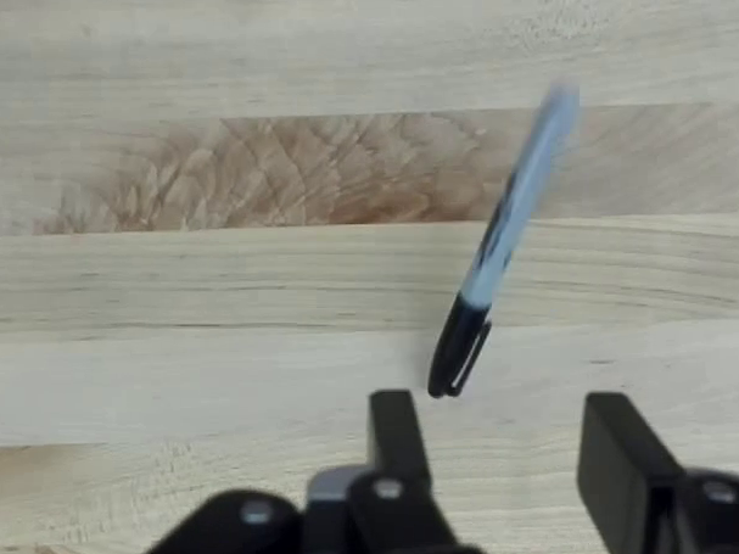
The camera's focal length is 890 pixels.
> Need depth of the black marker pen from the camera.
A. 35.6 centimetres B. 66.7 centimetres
A
